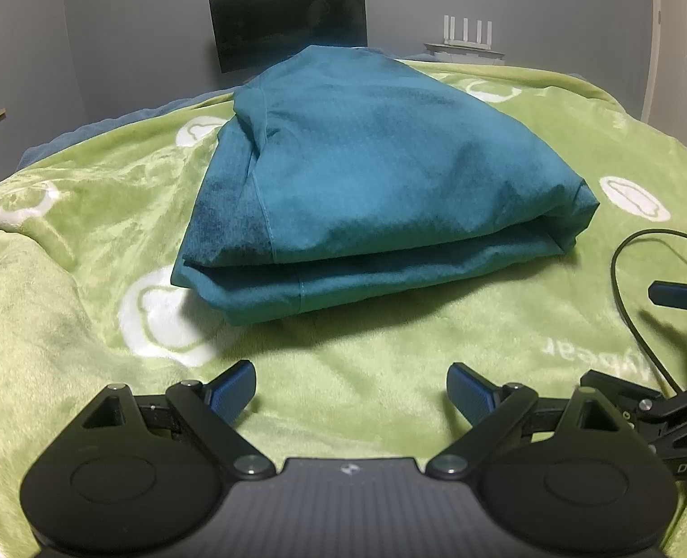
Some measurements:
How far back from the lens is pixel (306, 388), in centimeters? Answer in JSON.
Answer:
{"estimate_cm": 16.0}
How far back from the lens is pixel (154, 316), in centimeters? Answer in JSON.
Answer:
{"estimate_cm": 19.9}
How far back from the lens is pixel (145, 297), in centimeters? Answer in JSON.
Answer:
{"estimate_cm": 21.0}
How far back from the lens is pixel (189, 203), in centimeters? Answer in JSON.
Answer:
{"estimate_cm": 29.1}
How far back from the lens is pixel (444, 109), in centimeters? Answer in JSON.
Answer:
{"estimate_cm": 22.8}
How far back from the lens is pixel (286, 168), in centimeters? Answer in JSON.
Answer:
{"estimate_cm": 18.1}
